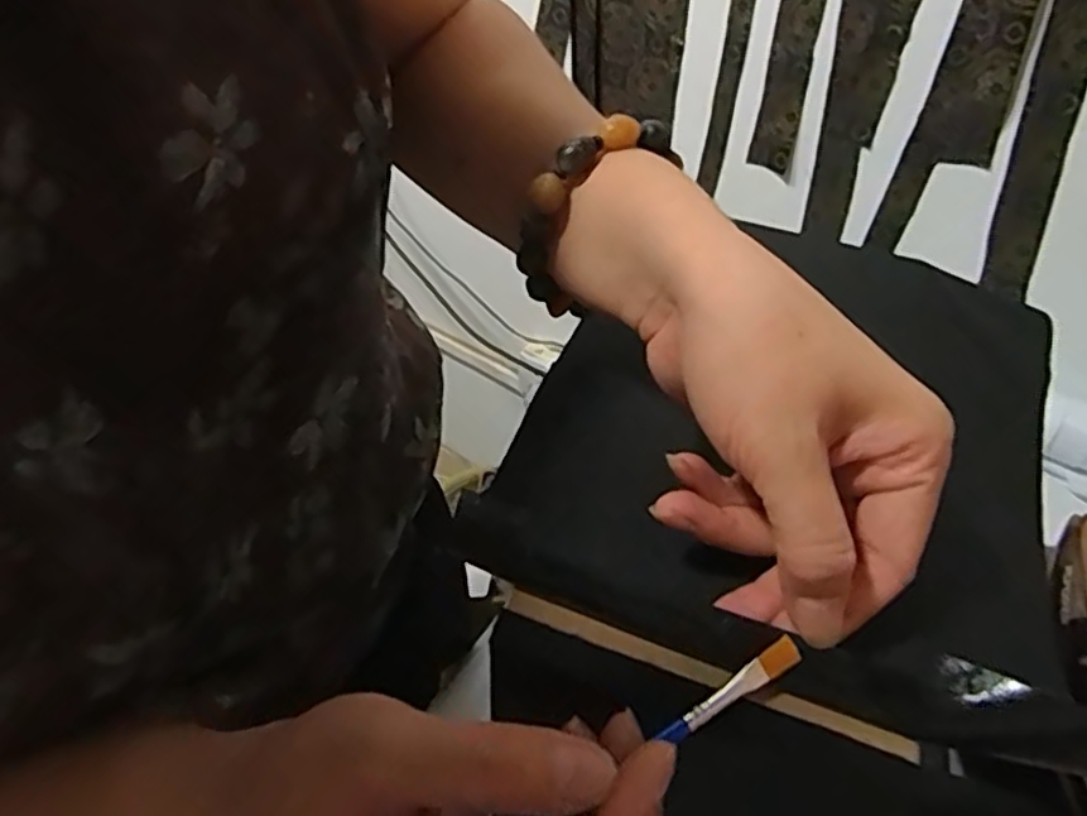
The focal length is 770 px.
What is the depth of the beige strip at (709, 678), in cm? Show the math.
Opposite edges: (502, 597), (921, 759)
True size: about 13.5 cm
Size in the image = sqrt((921 - 502)^2 + (759 - 597)^2) = 449 px
Depth = focal length * true size / size in the image = 770 * 13.5 / 449 = 23.2 cm
